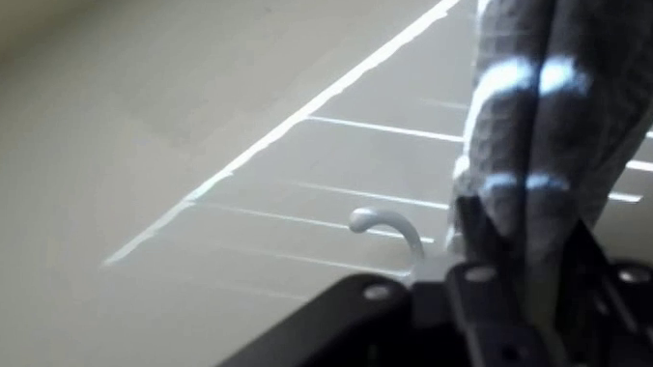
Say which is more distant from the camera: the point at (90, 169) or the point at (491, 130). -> The point at (90, 169).
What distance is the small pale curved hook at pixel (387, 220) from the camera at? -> 12.2 inches.
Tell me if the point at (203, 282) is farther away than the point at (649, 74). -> Yes.
